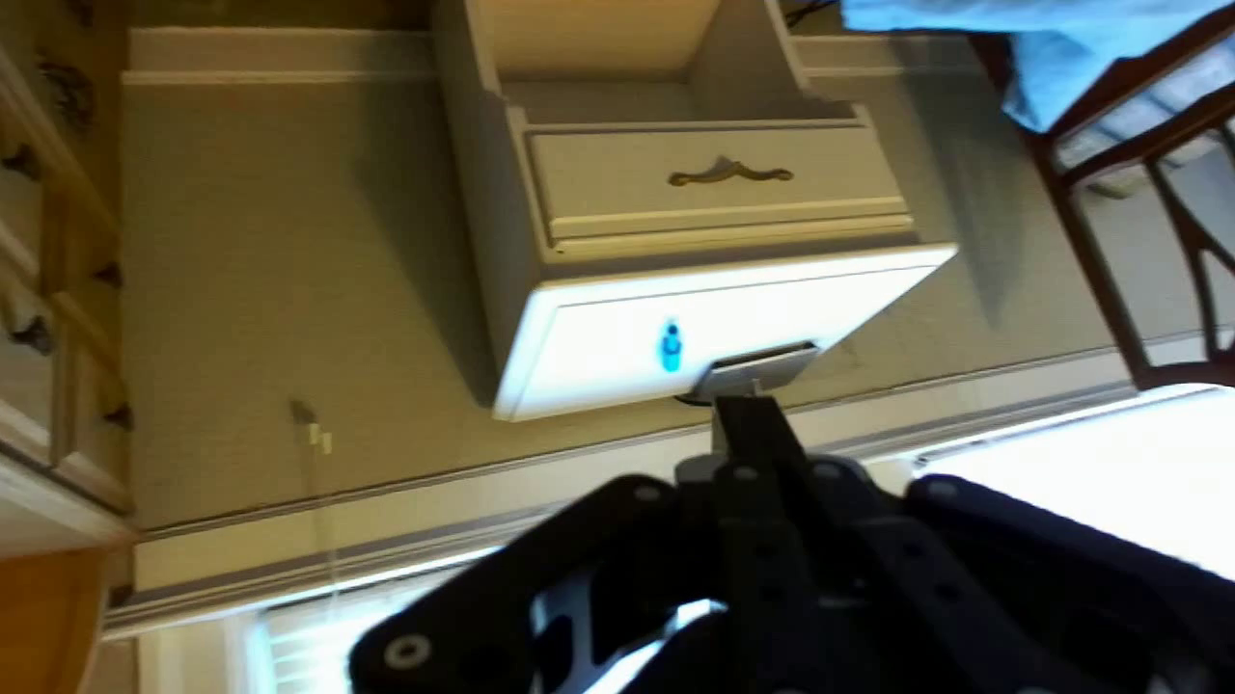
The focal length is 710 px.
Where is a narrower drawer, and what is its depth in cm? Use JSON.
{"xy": [96, 415], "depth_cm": 70.0}
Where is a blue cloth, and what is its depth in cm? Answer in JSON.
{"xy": [1074, 35], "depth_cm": 23.3}
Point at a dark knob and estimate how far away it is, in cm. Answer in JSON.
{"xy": [36, 335], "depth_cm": 56.5}
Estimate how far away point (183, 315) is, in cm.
90.0
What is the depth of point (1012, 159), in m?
1.440
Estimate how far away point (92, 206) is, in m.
0.752
